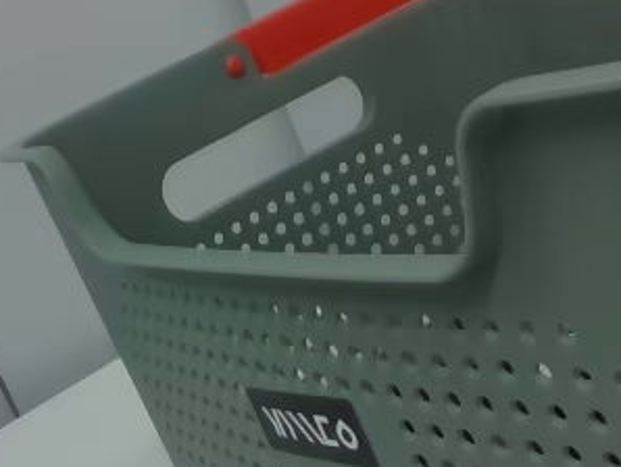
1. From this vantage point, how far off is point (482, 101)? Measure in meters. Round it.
0.24
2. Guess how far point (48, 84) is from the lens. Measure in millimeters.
848
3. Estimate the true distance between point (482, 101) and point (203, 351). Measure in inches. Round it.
7
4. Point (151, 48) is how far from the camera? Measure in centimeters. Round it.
88
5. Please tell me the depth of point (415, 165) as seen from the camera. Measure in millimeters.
595
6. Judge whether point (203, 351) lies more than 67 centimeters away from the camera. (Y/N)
N
